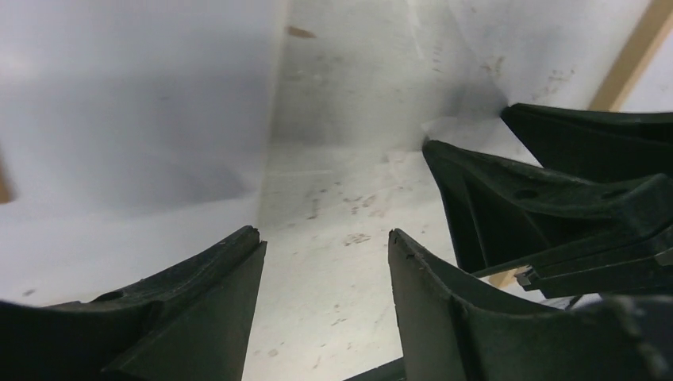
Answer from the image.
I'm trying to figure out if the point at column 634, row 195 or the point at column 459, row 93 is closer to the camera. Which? The point at column 634, row 195, it seems.
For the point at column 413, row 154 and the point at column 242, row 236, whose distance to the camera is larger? The point at column 413, row 154 is further.
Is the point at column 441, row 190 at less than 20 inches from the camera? yes
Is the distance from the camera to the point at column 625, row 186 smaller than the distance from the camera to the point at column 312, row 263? yes
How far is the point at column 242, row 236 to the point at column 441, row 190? ~4.8 inches
